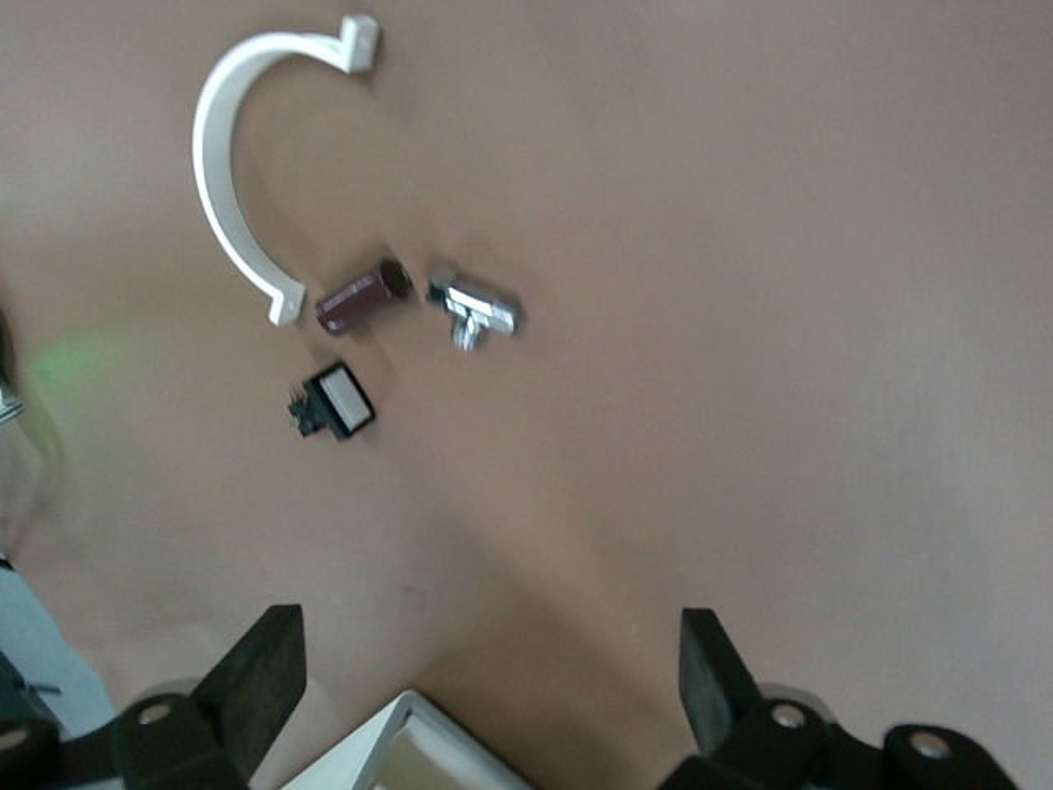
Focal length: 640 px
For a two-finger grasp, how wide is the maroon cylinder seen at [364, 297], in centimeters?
The maroon cylinder seen at [364, 297]: about 2.6 centimeters.

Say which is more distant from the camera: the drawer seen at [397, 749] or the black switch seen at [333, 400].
The more distant is the drawer.

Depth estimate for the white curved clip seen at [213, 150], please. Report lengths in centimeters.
40.8 centimeters, roughly.

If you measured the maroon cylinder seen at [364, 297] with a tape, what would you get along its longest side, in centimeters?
Looks like 6.7 centimeters.

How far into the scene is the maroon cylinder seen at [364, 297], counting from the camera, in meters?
The maroon cylinder seen at [364, 297] sits about 0.404 meters away.

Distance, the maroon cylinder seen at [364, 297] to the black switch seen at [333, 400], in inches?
My estimate is 3.2 inches.

